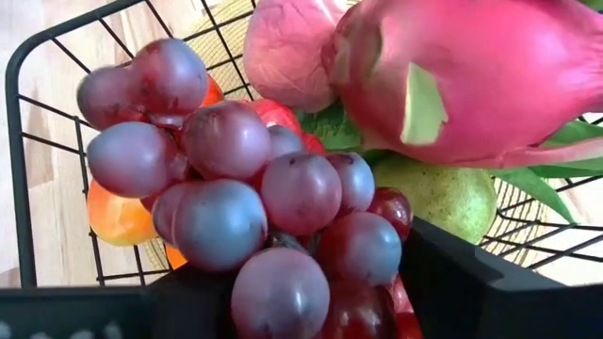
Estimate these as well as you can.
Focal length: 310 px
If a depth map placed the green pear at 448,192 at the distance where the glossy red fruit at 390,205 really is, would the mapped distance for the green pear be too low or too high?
Too low
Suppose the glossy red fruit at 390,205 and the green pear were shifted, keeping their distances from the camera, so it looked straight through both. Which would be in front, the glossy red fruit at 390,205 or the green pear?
The glossy red fruit
